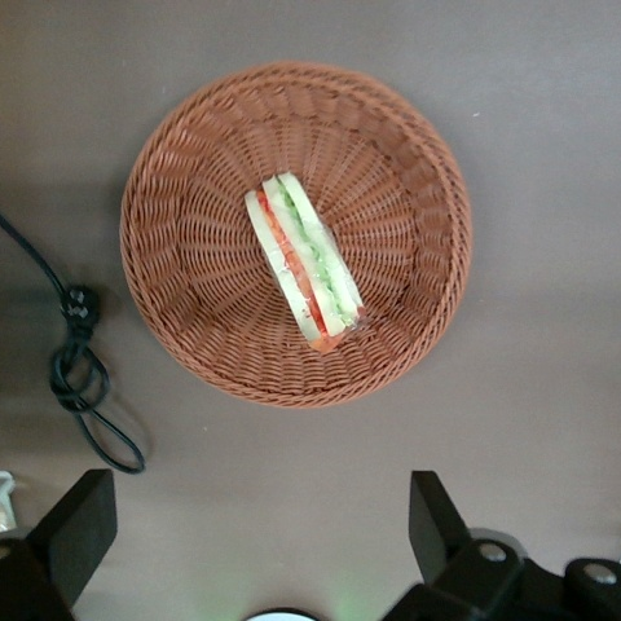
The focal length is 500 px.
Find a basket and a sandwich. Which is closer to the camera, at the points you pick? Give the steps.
Basket: at (177, 232), depth ≈ 46.2 cm
Sandwich: at (303, 260), depth ≈ 38.6 cm
Compare the depths: 38.6 < 46.2
Closer: sandwich
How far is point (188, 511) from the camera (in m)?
0.600
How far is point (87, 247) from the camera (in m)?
0.481
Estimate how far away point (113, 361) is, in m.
0.526
